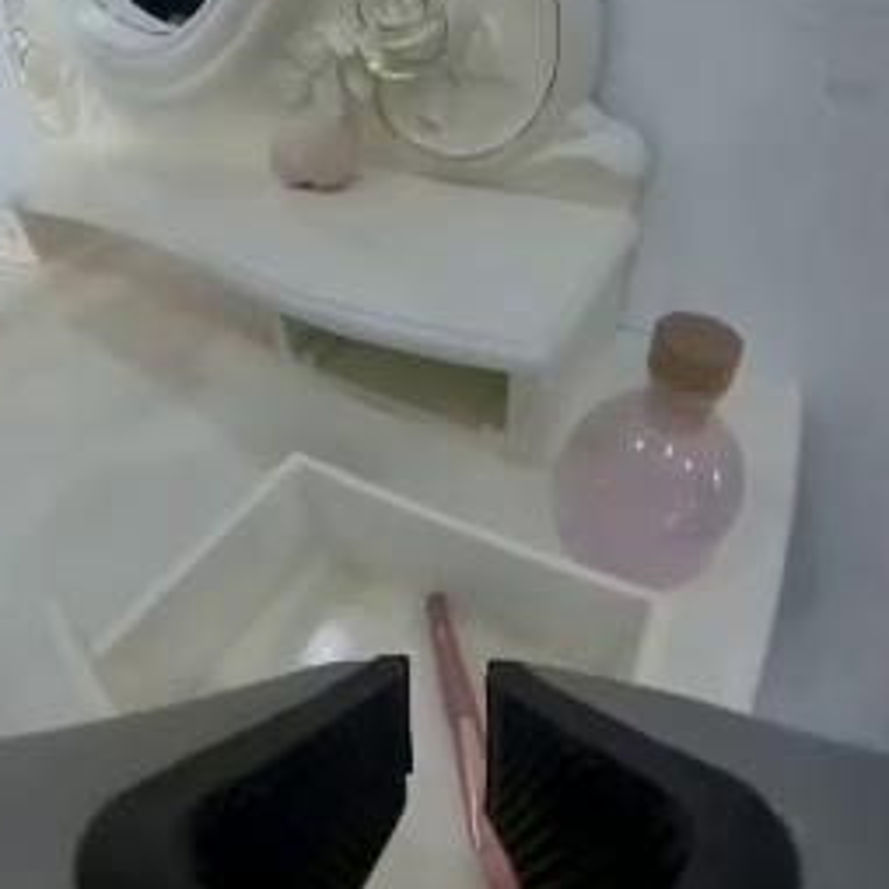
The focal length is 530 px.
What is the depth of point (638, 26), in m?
0.216
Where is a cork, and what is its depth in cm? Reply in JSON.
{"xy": [698, 355], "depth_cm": 16.1}
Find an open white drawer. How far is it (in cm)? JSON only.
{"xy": [183, 600], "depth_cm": 17.5}
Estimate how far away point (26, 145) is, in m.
0.515
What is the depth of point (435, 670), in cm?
19.5
